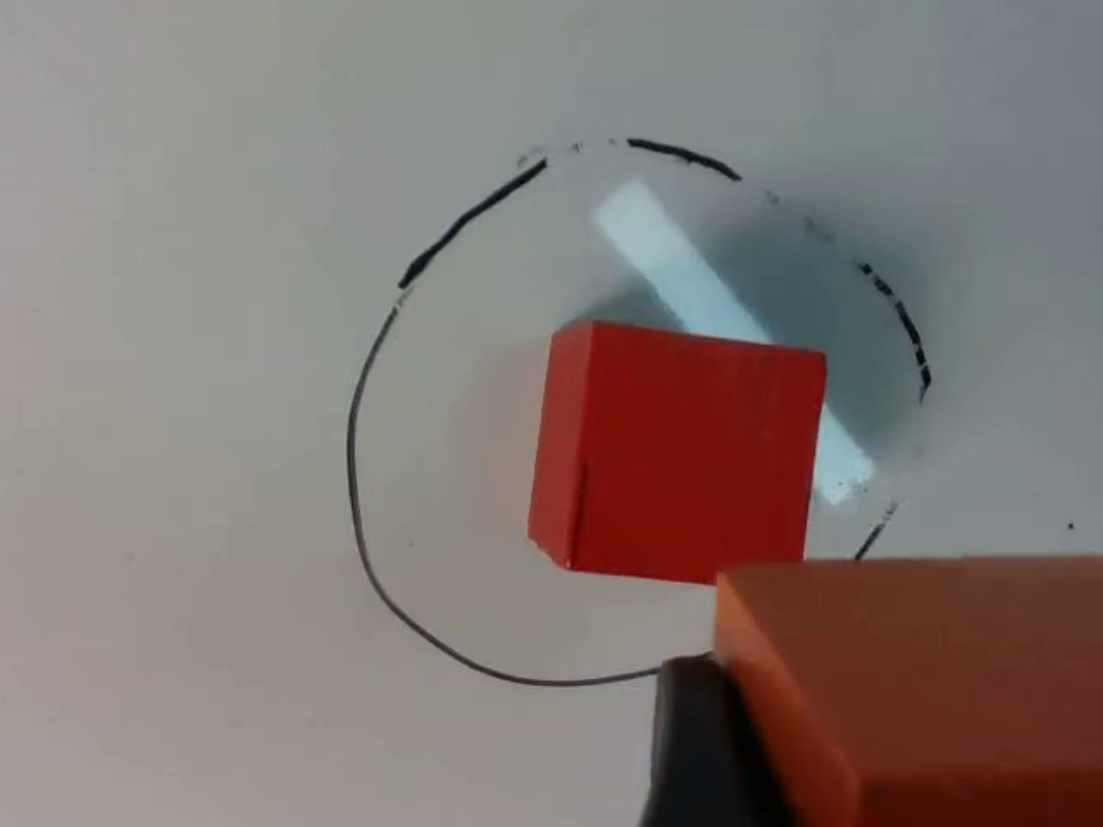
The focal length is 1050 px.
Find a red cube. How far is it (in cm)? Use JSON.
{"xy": [681, 452], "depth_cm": 20.7}
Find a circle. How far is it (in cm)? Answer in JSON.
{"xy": [354, 467], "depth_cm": 25.2}
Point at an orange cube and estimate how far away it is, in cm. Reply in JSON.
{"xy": [931, 691], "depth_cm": 8.6}
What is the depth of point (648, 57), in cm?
26.4
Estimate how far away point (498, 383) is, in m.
0.257
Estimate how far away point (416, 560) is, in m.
0.254
